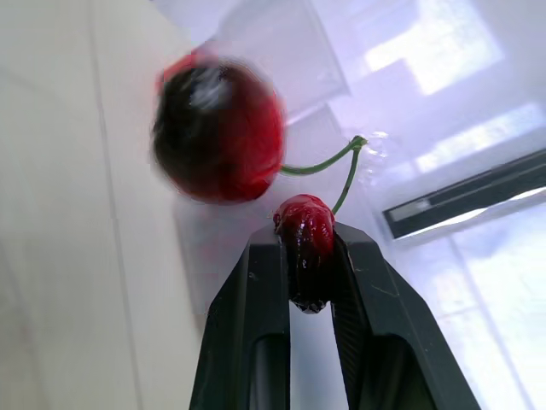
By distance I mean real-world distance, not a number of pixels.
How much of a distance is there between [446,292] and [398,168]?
214 mm

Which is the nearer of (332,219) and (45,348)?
(332,219)

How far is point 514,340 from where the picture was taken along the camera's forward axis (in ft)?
1.578

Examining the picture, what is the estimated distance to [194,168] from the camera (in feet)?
0.252

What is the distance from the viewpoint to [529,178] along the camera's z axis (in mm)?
523

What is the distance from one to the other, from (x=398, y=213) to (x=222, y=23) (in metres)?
0.403

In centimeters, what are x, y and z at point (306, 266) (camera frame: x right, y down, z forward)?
(0.8, 1.5, 8.1)

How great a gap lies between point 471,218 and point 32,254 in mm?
574

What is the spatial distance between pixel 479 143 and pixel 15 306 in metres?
0.620

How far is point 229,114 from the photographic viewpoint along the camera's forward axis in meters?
0.073

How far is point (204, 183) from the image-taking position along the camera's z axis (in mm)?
80

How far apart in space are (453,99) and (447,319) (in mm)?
362

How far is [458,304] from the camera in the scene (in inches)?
20.38

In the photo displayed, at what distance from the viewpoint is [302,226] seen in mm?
82

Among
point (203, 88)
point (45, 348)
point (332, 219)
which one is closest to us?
point (203, 88)

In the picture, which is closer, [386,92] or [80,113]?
[80,113]

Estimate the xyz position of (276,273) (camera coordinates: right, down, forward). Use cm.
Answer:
(0.1, 1.4, 6.9)

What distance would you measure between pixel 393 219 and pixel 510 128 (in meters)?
0.232

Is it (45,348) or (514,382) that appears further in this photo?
(514,382)

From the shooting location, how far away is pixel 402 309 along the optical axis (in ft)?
0.205

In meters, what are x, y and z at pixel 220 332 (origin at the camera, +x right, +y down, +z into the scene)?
(-0.010, 0.023, 0.061)

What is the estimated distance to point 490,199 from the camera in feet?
1.735

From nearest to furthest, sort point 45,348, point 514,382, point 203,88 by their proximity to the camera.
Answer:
1. point 203,88
2. point 45,348
3. point 514,382
